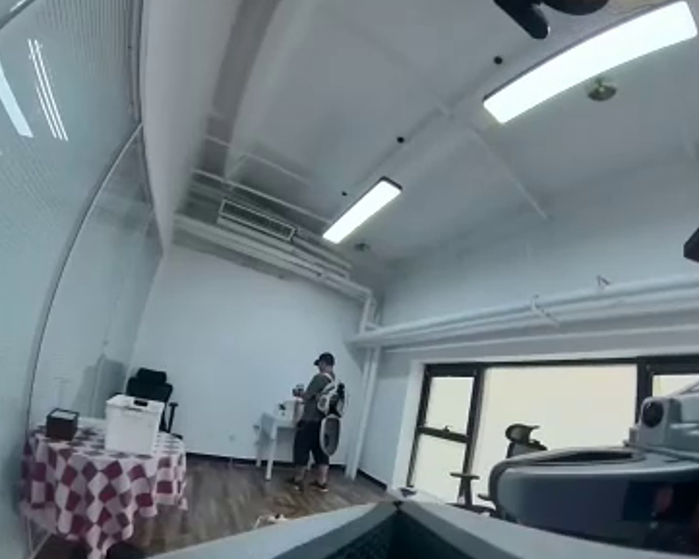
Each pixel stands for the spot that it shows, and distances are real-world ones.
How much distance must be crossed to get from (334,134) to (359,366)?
10.628 feet

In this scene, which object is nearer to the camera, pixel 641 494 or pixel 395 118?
pixel 641 494

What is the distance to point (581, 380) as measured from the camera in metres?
2.011

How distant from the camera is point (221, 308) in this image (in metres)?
3.791

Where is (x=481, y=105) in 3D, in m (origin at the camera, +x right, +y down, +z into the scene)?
(0.932, -1.389, 2.063)

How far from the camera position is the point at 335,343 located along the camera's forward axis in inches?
174.50

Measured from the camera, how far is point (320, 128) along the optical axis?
9.137 ft

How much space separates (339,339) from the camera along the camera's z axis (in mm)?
4480

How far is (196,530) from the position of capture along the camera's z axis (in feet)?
4.991

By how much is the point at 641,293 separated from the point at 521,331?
138.3 cm

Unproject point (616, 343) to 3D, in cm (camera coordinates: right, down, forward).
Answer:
(220.3, 40.1, 179.2)

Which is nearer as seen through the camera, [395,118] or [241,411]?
[395,118]

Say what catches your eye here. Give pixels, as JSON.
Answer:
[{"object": "white basket", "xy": [130, 426]}, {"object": "red-and-white checked cloth", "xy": [97, 482]}]

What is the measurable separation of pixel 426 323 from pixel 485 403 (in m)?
1.135

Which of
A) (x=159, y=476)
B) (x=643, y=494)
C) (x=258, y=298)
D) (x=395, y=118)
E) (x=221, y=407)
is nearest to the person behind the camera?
(x=643, y=494)

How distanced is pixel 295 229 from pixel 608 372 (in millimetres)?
3779

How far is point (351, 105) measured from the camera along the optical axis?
98.25 inches

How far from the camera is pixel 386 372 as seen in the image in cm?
406.5
